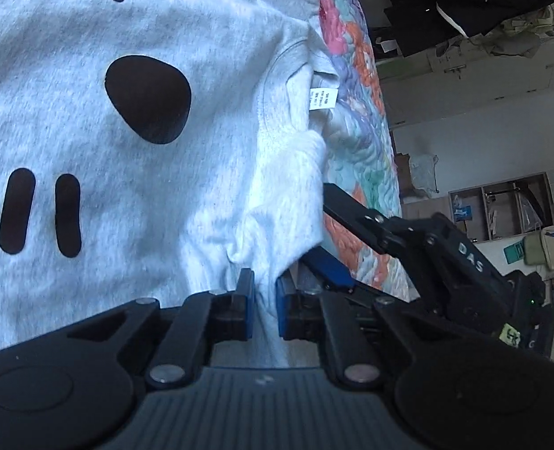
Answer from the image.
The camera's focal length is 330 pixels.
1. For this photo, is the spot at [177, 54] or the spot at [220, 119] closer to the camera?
spot at [177, 54]
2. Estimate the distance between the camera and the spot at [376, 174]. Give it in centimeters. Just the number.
41.0
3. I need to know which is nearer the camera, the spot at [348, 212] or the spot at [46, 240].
spot at [46, 240]
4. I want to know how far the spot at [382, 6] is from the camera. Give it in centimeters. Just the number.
144.6
